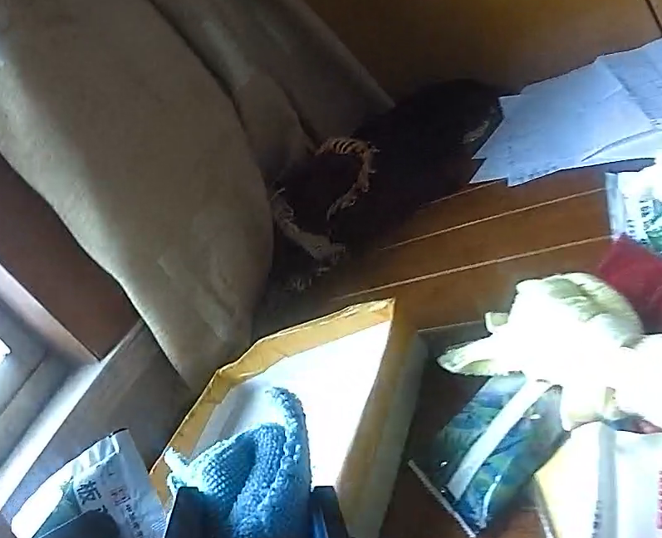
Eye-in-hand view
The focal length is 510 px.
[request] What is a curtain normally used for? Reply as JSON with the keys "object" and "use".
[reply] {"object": "curtain", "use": "covering a window to block light and give privacy"}
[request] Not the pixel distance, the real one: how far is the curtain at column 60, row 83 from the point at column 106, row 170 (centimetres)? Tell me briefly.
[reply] Roughly 9.1 cm in a straight line.
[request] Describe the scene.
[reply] A cluttered wooden surface is seen at a tilt, with a beige curtain hanging on the left. An open box with a white inside sits near a blue knitted cloth at the gripper, and packets and a pale, brightly lit item lie to the right. Further back are loose white papers and a dark object with frayed, light-coloured trim.
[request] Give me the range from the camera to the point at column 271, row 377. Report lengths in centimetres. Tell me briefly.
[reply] It's 38.5 cm away.
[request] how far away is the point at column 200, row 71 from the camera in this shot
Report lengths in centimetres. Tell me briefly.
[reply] About 48.9 cm from the camera.
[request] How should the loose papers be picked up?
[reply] Gently by an edge, without creasing them.
